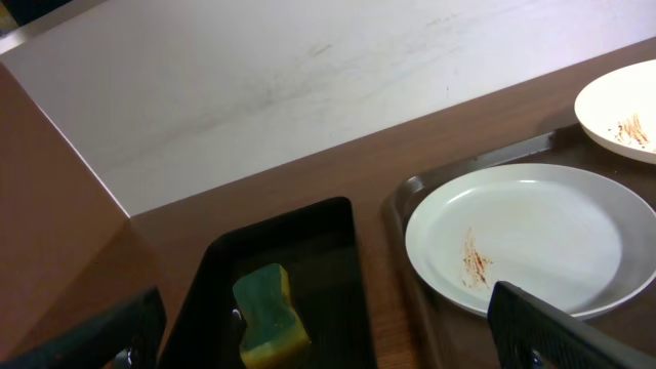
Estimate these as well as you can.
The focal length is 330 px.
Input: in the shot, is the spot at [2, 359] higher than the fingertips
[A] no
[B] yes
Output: A
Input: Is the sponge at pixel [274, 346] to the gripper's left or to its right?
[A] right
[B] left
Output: B
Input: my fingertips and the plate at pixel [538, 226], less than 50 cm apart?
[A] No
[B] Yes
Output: B
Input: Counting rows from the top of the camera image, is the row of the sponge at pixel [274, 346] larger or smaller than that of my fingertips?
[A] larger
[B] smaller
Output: A
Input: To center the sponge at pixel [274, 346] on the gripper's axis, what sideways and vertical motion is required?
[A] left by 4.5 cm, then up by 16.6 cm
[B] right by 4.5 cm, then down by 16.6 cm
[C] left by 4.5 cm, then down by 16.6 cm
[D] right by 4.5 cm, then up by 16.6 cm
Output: C
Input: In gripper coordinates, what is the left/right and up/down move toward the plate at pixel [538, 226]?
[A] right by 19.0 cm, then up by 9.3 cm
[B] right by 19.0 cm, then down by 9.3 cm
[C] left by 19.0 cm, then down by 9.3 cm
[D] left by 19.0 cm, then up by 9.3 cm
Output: B
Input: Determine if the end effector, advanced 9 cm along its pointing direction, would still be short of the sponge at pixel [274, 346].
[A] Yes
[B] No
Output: A
